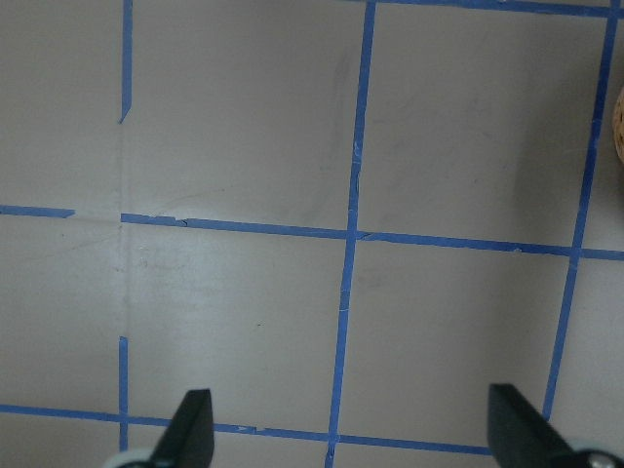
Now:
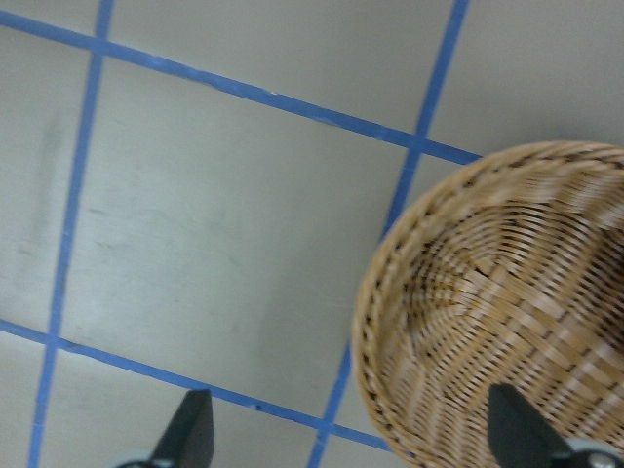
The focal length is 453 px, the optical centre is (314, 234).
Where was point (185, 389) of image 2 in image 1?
[461, 248]
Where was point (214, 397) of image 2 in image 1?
[485, 249]
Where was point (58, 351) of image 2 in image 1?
[358, 241]
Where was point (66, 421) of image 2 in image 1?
[368, 300]
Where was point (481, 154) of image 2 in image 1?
out of view
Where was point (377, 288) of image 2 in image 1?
out of view
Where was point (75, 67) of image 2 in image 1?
[353, 15]
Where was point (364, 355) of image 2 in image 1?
out of view
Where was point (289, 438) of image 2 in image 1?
[548, 269]
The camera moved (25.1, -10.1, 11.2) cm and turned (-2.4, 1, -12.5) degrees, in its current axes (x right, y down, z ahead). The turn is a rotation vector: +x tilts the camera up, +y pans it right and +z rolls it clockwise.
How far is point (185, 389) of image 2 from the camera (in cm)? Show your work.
Match in image 1: (461, 248)
Lens distortion: small
With the camera's turn undone = (461, 248) rotated by (2.4, -1, 12.5) degrees = (448, 260)
Parallax in x = 448 - 185 = 263 px
Pixels from centre = 448 - 314 = 134 px
Depth = (focal length · move right - pixels from centre · move ahead) / parallax = (453 · 25.1 - 134 · 11.2) / 263 = (11370.3 - 1500.8) / 263 = 9869.5 / 263 = 37.5 cm
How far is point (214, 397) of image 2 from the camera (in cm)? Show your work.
Match in image 1: (485, 249)
Lens distortion: small
With the camera's turn undone = (485, 249) rotated by (2.4, -1, 12.5) degrees = (471, 266)
Parallax in x = 471 - 214 = 257 px
Pixels from centre = 471 - 314 = 157 px
Depth = (focal length · move right - pixels from centre · move ahead) / parallax = (453 · 25.1 - 157 · 11.2) / 257 = (11370.3 - 1758.4) / 257 = 9611.9 / 257 = 37.4 cm
